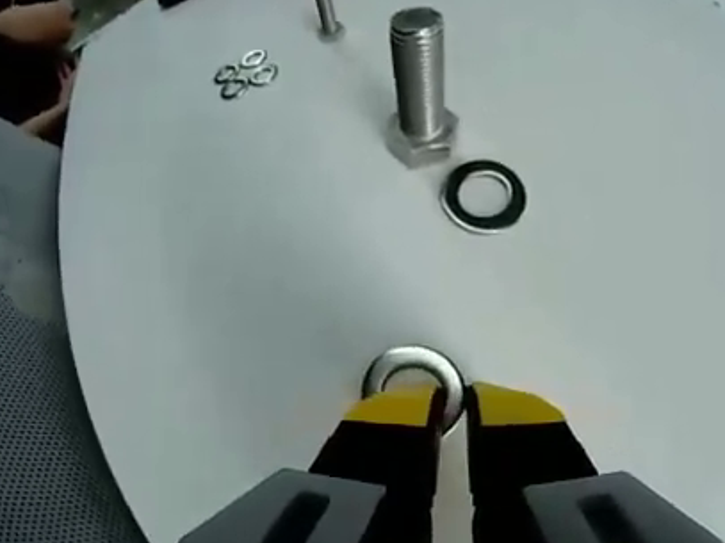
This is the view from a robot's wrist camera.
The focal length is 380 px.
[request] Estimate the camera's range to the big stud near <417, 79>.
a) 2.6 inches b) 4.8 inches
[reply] b) 4.8 inches
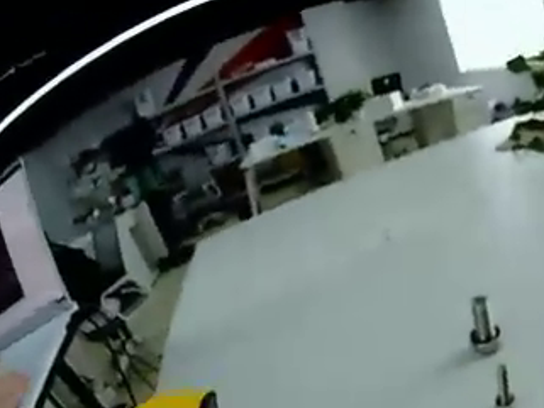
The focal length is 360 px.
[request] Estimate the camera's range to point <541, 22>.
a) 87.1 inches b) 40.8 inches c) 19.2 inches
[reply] a) 87.1 inches
